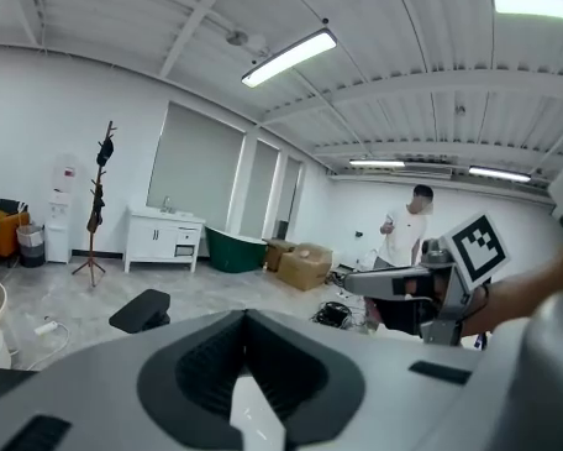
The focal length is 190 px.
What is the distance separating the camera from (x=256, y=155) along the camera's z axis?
135.39 inches

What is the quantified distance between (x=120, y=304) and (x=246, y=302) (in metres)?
1.333

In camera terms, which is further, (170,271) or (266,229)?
(266,229)

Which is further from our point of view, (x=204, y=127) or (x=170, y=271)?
(x=204, y=127)

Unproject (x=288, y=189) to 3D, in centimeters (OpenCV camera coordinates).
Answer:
(16.7, -82.2, 428.2)

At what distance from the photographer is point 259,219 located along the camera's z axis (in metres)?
3.829

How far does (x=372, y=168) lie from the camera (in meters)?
4.539

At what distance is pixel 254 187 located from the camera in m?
3.567

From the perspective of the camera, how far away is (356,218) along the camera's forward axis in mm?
4862

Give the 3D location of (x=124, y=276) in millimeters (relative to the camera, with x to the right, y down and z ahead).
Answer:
(-1768, 607, 1619)

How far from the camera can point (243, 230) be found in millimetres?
3576

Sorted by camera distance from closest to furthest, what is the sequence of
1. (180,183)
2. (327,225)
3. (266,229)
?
1. (180,183)
2. (266,229)
3. (327,225)

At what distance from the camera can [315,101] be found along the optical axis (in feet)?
7.773

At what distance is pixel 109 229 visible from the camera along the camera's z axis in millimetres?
1808

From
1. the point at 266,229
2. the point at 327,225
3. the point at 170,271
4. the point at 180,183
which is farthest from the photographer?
the point at 327,225

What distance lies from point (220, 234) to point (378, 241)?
148.97 inches

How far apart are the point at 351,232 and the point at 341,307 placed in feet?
10.122

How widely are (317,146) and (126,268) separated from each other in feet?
14.144

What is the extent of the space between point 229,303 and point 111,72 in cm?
335.8

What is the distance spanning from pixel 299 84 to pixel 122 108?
2.392m

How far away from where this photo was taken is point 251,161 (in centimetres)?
335.1

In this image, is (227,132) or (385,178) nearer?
(227,132)

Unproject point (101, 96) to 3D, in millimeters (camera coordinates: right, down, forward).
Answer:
(-2178, -1676, 1373)
